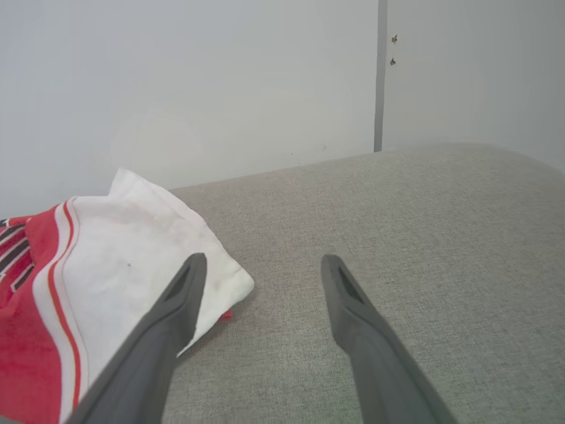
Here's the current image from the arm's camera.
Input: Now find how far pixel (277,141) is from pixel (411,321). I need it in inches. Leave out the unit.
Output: 17.1
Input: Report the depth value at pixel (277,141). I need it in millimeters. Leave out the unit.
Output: 559
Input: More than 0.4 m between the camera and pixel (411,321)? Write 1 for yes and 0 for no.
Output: 0
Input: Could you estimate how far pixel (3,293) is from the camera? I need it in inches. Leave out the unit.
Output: 7.2
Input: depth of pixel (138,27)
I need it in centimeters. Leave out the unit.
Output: 43.2
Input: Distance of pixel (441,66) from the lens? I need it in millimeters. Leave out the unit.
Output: 552
